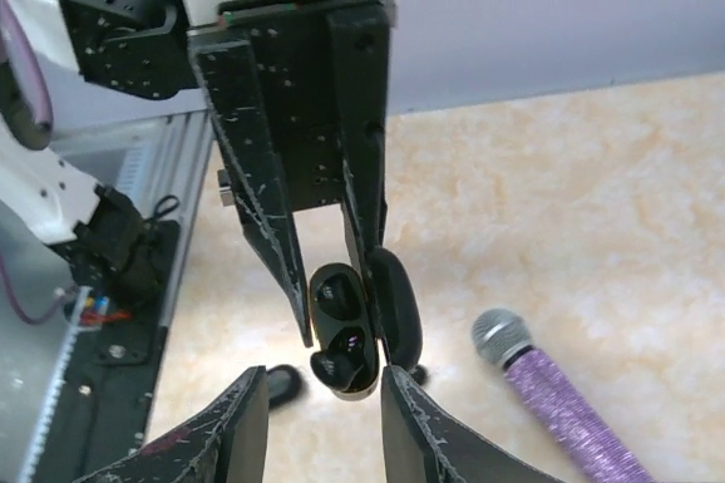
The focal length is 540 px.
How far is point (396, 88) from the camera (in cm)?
74.7
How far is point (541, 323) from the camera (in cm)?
52.7
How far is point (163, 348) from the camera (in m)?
0.61
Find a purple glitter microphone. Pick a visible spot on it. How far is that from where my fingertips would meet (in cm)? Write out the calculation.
Where the fingertips would meet: at (324, 379), depth ~ 14.9 cm
Purple glitter microphone: at (555, 402), depth ~ 44.8 cm
Ahead = object depth - fingertip depth = 44.8 - 14.9 = 29.9 cm
Right of the fingertips ~ 18.3 cm
Down from the fingertips ~ 6.0 cm
Total distance = sqrt(ahead**2 + right**2 + down**2) = sqrt(29.9**2 + 18.3**2 + 6.0**2) = 35.6 cm
